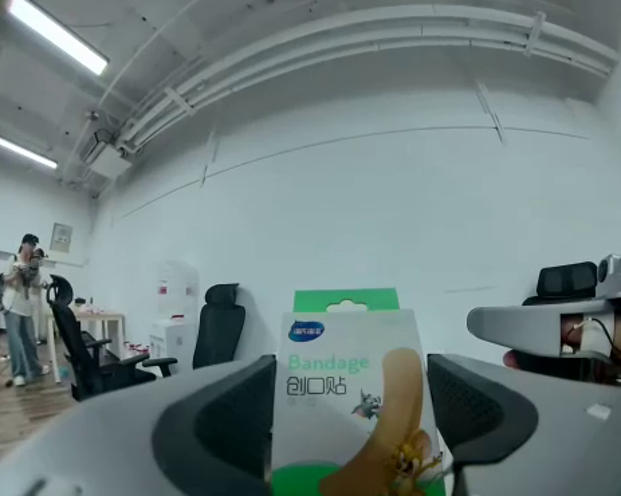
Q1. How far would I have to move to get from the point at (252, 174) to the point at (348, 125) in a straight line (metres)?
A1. roughly 0.84 m

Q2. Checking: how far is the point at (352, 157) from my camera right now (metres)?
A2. The depth is 1.31 m.

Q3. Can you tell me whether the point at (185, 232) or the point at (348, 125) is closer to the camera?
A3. Looks like the point at (348, 125).

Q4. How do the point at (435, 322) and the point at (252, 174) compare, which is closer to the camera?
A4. The point at (435, 322) is closest.

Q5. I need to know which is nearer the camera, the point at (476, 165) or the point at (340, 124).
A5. The closer one is the point at (476, 165).

